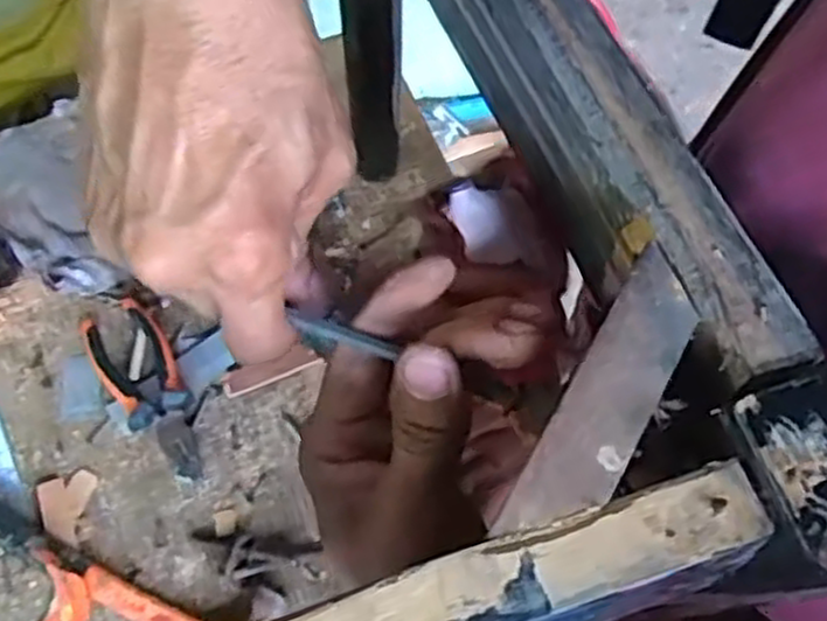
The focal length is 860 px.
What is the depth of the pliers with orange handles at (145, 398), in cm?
65.7
